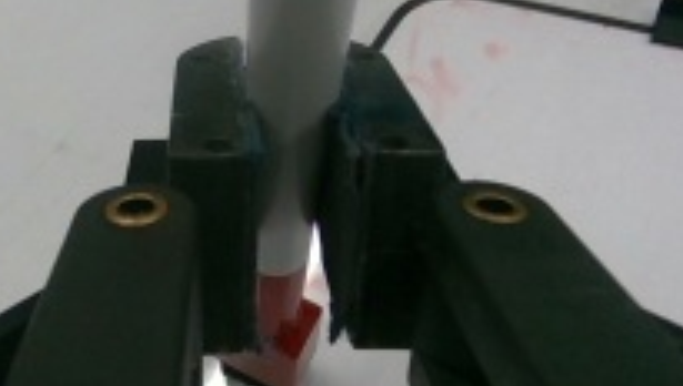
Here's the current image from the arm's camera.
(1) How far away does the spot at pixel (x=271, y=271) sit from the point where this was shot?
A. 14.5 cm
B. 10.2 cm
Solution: B. 10.2 cm
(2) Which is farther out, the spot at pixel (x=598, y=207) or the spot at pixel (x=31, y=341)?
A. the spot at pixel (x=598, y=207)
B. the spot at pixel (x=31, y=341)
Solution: A. the spot at pixel (x=598, y=207)
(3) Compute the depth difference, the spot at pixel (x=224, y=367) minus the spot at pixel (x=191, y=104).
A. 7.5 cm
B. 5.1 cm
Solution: B. 5.1 cm
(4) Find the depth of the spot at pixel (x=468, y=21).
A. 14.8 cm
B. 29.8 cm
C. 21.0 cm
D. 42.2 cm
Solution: C. 21.0 cm
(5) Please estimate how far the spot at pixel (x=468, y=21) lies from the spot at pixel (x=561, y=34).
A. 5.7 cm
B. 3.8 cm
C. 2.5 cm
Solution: C. 2.5 cm
